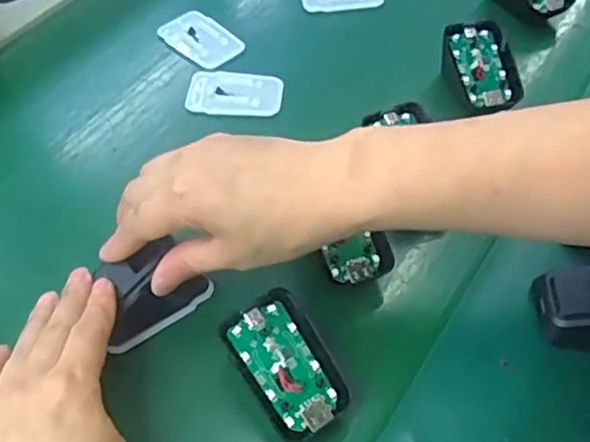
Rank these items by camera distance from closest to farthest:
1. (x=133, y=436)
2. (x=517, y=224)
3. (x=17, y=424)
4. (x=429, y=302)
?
1. (x=17, y=424)
2. (x=517, y=224)
3. (x=133, y=436)
4. (x=429, y=302)

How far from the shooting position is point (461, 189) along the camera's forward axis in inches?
10.44

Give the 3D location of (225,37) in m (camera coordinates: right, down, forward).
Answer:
(-0.057, -0.149, 0.505)

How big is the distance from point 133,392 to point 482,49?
0.33 meters

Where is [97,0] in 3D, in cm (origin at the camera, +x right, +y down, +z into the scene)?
(-18.5, -20.7, 57.8)

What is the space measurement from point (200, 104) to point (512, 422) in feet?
0.96

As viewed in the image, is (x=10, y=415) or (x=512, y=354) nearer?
(x=10, y=415)

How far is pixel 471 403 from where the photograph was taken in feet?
1.05

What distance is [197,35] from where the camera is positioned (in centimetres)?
50.3

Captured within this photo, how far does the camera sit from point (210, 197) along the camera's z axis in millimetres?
280

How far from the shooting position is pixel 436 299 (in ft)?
1.27

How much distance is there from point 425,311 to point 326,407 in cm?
11.0

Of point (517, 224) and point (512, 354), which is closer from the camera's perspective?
point (517, 224)

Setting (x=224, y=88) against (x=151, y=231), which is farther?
(x=224, y=88)

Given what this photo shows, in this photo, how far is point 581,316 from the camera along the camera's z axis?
0.33m

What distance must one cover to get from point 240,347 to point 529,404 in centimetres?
14.8

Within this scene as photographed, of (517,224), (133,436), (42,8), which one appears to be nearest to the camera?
(517,224)

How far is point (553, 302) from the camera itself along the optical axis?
0.34 meters

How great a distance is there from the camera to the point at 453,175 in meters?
0.26

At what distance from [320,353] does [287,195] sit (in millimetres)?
89

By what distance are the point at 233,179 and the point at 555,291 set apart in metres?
0.18

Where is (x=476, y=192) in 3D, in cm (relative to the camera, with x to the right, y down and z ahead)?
(7.6, -1.2, 26.6)

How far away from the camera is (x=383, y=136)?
0.937 feet
